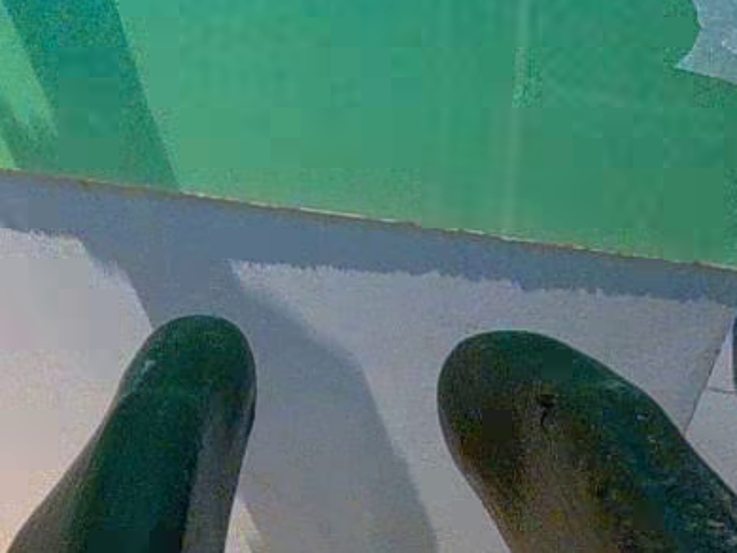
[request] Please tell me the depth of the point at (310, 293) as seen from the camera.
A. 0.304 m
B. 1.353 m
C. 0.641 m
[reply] A
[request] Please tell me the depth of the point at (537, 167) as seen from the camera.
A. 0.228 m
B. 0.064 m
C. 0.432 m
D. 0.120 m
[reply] A
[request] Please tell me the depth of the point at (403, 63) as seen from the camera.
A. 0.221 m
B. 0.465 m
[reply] A
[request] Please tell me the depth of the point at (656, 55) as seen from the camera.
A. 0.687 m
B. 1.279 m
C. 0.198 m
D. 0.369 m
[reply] C
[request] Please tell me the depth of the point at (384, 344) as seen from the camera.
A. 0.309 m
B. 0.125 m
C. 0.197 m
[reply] A
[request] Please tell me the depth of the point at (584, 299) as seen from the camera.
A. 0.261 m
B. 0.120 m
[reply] A
